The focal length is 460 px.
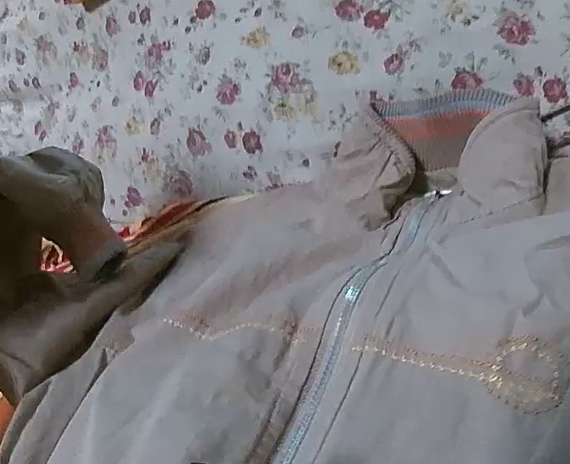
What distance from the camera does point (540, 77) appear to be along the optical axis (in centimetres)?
29.9

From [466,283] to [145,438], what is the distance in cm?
15.9

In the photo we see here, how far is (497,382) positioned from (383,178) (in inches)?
7.46

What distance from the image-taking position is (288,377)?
7.58 inches

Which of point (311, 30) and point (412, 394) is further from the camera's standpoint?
point (311, 30)

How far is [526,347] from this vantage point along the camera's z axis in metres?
0.159

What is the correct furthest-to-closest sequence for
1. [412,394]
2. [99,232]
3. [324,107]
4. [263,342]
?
[324,107] → [99,232] → [263,342] → [412,394]

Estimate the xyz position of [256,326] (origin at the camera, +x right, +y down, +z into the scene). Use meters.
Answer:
(-0.014, 0.044, 0.217)

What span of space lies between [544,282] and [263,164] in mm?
295

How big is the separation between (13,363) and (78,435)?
0.113m

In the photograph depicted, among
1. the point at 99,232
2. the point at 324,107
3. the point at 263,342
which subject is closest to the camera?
the point at 263,342

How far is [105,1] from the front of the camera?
0.518 meters

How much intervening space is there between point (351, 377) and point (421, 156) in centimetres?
20.5

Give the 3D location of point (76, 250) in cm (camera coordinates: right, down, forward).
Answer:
(-15.8, 0.5, 32.7)

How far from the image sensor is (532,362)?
153 millimetres

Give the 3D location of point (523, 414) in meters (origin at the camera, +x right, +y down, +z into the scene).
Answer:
(0.083, 0.063, 0.138)

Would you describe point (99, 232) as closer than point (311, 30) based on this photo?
Yes

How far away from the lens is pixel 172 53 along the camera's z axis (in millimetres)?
477

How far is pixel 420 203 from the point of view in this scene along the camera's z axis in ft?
0.996

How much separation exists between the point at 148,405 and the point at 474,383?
0.141m

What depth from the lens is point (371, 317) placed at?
0.669 ft

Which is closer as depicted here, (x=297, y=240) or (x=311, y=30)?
(x=297, y=240)

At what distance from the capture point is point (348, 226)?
0.965 ft
